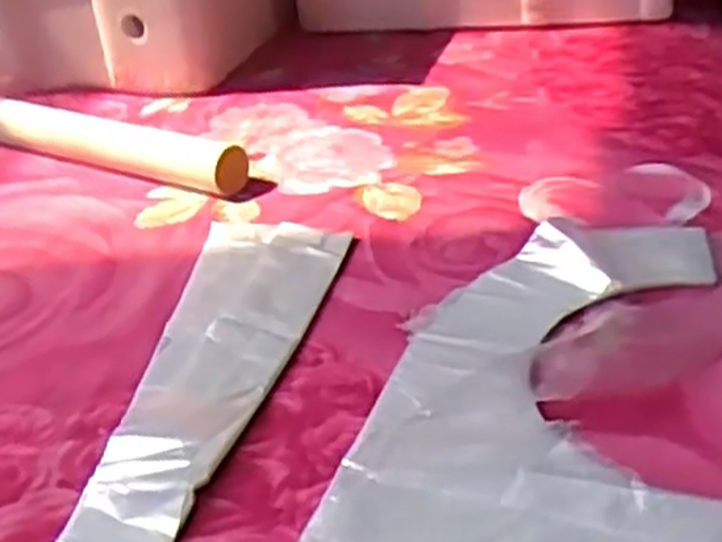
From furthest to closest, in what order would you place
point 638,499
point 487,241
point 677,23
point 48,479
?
point 677,23 > point 487,241 > point 48,479 > point 638,499

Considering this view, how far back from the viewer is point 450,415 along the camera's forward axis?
0.468 m

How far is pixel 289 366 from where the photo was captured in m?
0.531

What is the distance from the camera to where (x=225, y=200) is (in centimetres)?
71.4

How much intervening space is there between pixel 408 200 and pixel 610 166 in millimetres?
153

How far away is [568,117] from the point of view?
794 millimetres

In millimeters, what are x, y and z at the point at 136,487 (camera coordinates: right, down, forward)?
(-102, 98, 441)

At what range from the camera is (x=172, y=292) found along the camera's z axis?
606 mm

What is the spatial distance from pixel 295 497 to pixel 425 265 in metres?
0.216

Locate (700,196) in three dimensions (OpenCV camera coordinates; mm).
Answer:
(228, -50, 648)

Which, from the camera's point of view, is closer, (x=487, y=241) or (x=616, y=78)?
(x=487, y=241)

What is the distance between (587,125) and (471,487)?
1.405 feet

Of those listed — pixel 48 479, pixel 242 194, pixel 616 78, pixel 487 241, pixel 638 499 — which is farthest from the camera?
pixel 616 78

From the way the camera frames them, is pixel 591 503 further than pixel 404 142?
No

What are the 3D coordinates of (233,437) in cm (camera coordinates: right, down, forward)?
(-6.2, 8.0, 46.8)

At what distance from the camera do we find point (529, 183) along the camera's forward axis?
0.691 meters

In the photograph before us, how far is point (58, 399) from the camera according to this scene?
525mm

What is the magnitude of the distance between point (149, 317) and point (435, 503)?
0.235 meters

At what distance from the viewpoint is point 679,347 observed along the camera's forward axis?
504mm

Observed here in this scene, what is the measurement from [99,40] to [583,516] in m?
0.677

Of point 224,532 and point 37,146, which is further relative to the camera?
point 37,146

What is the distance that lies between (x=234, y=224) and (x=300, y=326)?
146 millimetres

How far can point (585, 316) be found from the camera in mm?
535
